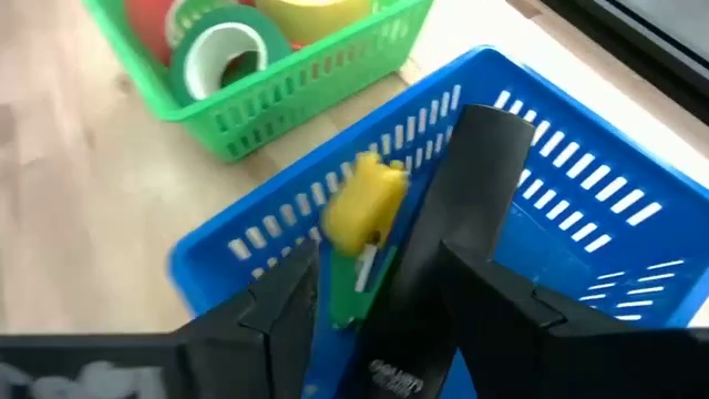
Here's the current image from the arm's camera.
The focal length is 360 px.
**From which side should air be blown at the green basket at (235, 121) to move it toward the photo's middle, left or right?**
left

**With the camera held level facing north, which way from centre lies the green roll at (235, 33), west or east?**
west

